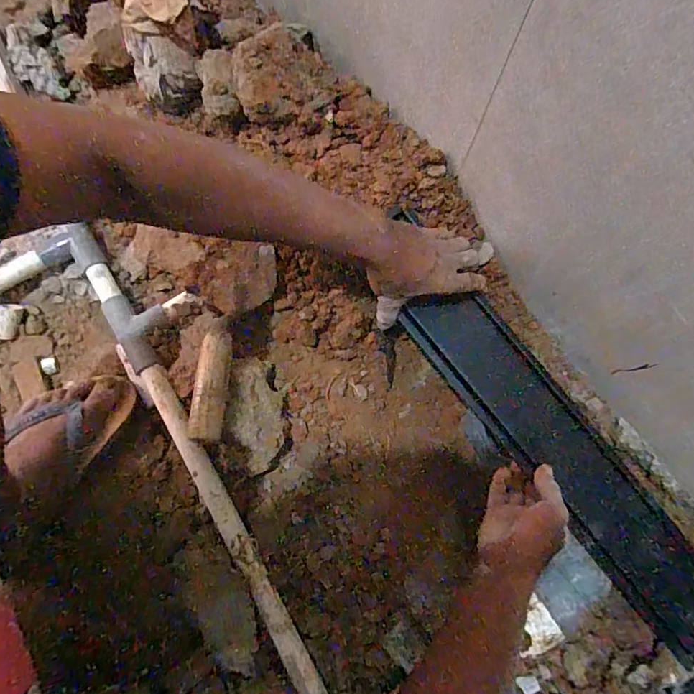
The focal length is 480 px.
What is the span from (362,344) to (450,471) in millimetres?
185

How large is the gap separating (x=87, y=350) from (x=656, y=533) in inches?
30.28

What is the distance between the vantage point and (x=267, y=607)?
50.9 cm

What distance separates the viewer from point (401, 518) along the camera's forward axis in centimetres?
55.3

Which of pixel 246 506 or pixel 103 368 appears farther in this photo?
pixel 103 368

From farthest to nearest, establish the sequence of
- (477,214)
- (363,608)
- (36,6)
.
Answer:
(36,6)
(477,214)
(363,608)

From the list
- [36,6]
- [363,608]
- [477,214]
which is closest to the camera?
[363,608]

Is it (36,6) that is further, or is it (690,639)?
(36,6)

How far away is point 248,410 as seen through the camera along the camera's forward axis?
51.6 cm

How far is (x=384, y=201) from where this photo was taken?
57.1 cm

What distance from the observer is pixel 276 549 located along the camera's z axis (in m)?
0.530

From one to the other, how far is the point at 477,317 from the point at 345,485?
10.08 inches

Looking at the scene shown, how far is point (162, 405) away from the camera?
1.806 feet

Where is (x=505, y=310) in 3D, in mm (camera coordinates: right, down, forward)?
(208, -49, 628)

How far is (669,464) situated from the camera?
586mm

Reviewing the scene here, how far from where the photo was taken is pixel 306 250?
55.9 centimetres

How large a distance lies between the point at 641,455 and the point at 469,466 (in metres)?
0.226

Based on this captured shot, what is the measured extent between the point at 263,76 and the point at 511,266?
1.227ft

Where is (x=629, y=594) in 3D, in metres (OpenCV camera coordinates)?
(0.349, 0.306, 0.594)

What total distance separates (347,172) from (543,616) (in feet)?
1.982

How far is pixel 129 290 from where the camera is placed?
62.6 cm

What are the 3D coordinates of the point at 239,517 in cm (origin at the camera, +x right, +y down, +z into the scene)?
(-12.0, 19.0, 53.2)

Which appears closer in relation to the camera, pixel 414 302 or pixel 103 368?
pixel 414 302
